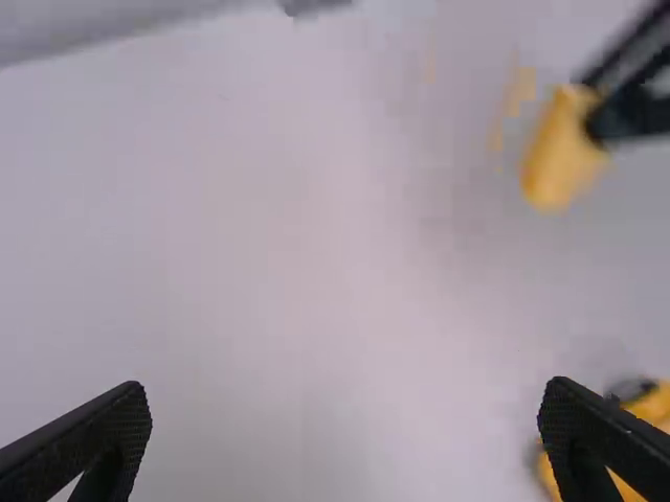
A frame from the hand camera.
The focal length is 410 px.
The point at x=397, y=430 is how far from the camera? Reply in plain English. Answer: Close to 0.221 m.
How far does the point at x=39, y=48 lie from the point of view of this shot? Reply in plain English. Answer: Its depth is about 0.316 m.
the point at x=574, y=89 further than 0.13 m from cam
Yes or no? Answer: Yes
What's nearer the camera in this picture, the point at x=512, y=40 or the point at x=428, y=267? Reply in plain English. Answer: The point at x=428, y=267, it seems.
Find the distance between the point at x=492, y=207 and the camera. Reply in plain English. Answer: Maybe 0.283 m.
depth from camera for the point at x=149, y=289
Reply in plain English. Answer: 0.239 m from the camera.
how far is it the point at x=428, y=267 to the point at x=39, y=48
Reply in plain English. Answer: The distance is about 0.342 m.
